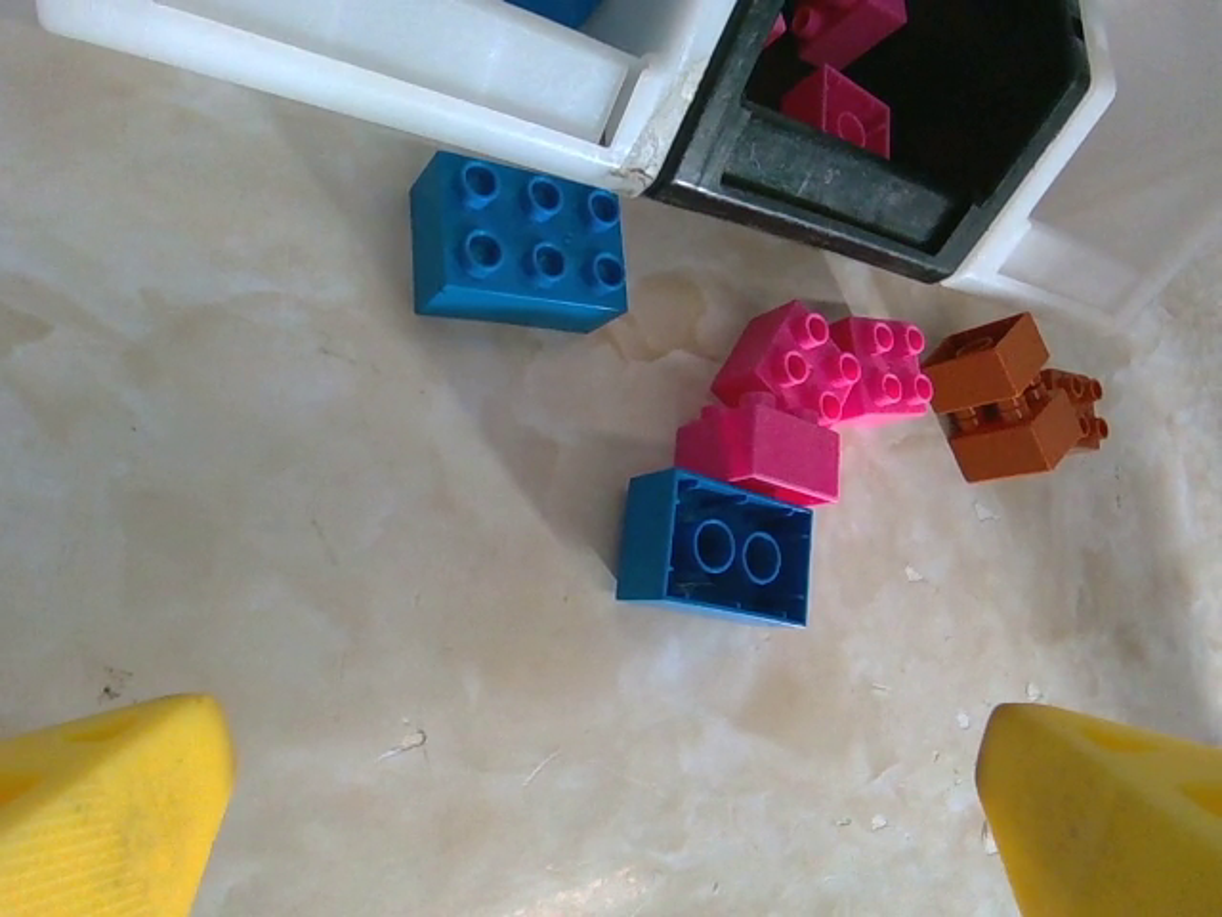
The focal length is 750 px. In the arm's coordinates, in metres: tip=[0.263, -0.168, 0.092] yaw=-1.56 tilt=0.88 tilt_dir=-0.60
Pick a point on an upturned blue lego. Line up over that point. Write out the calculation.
Upturned blue lego: pixel (718, 551)
Spot straight below the gripper: (389, 696)
Gap right in the image: about 0.073 m
Gap up in the image: about 0.033 m
Image right, in the arm's axes = (cos(yaw), sin(yaw)) = (cos(-1.56), sin(-1.56)) = (0.011, -1.000)
Image up, in the arm's axes = (-sin(yaw), cos(yaw)) = (1.000, 0.011)
Move = gap right * image right + gap up * image up = 0.073 * (0.011, -1.000) + 0.033 * (1.000, 0.011) = (0.034, -0.073) m
New position = tip + move = (0.263, -0.168) + (0.034, -0.073) = (0.297, -0.241) m
Distance to move = sqrt(0.034^2 + (-0.073)^2) = 0.081 m
Lined up before the move (within 0.02 m)? 0.081 >= 0.02, so no
